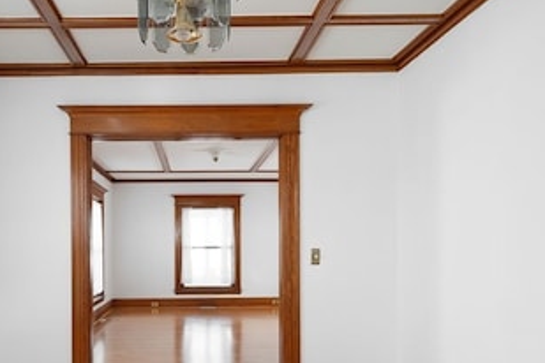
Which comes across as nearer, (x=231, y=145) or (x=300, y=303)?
(x=300, y=303)

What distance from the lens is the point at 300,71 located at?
4.09 metres

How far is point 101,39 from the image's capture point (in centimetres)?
337

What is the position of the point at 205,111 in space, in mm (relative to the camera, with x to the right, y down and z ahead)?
(-537, -521, 3939)

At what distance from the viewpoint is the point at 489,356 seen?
279cm

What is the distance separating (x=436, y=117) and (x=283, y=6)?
4.10ft

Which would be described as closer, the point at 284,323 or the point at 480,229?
the point at 480,229

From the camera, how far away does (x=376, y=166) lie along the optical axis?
410 cm

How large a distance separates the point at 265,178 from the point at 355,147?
240 inches

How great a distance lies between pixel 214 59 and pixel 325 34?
85 cm

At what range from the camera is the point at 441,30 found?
11.5ft

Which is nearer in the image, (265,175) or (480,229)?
(480,229)

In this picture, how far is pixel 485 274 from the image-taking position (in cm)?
288

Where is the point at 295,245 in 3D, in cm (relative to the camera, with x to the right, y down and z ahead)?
(16, 51, 390)

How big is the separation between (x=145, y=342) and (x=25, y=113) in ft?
11.8

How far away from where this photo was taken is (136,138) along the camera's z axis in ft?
13.0

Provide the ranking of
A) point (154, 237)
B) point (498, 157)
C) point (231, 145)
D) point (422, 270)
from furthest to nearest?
1. point (154, 237)
2. point (231, 145)
3. point (422, 270)
4. point (498, 157)

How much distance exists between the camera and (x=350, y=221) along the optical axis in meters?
4.02

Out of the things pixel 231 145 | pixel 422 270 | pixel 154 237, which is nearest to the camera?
pixel 422 270

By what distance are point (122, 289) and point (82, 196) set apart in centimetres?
634

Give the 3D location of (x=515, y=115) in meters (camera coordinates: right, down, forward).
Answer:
(1.18, -0.30, 2.73)

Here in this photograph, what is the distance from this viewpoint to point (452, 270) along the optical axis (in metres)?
3.22

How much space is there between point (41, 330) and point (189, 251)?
6389 millimetres
